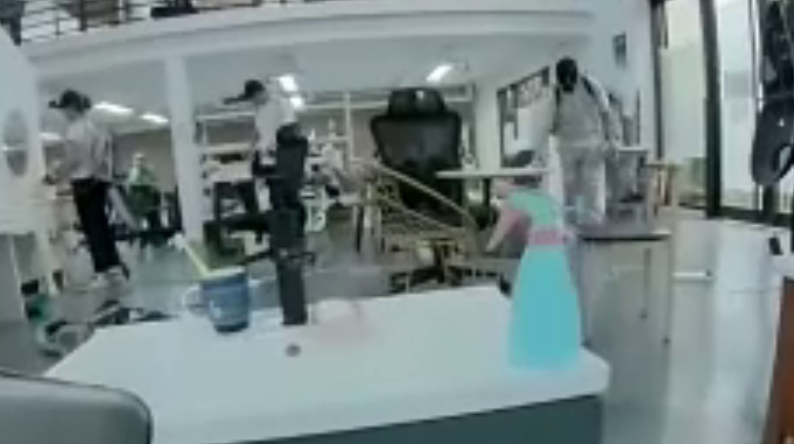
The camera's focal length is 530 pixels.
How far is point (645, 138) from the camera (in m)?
5.532
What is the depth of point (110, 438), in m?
0.112
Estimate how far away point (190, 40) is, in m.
5.730
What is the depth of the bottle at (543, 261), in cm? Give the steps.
Actual size: about 18.8 cm
Endpoints: (543, 194), (543, 368)
Apparent size = 368 - 194 = 174 px
Distance = focal length * actual size / apparent size = 530 * 18.8 / 174 = 57.3 cm
